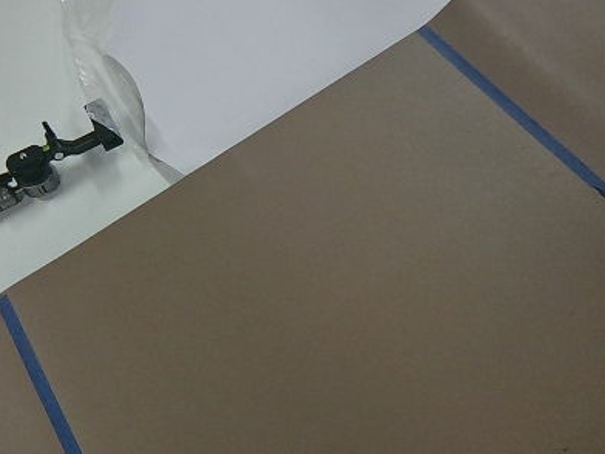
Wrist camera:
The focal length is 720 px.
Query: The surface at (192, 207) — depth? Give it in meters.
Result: 0.556 meters
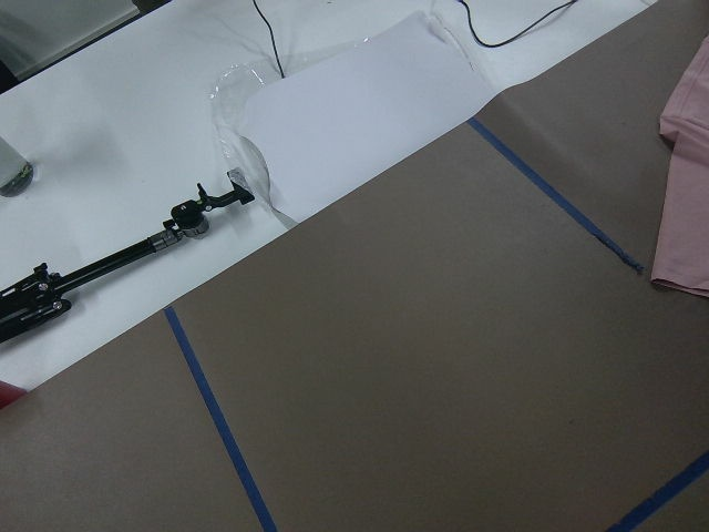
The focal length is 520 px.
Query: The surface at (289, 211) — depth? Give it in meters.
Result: 0.703 meters
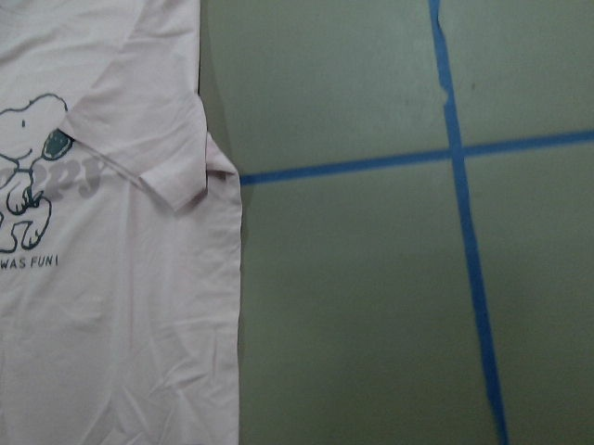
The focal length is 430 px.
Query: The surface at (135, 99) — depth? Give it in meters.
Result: 0.429 meters
